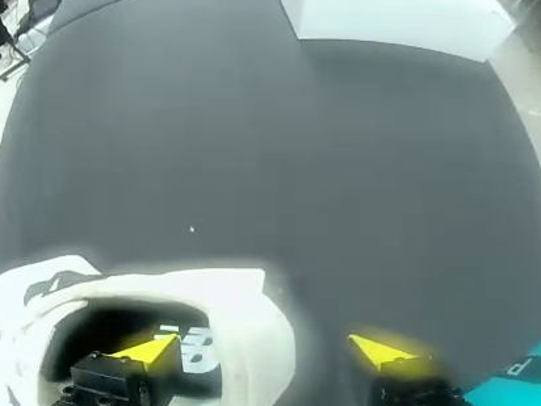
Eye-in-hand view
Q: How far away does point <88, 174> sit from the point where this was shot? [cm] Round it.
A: approximately 21 centimeters
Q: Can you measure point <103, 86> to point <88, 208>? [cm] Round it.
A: approximately 14 centimeters
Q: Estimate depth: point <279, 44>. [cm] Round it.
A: approximately 26 centimeters
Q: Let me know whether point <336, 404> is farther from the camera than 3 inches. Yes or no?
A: yes
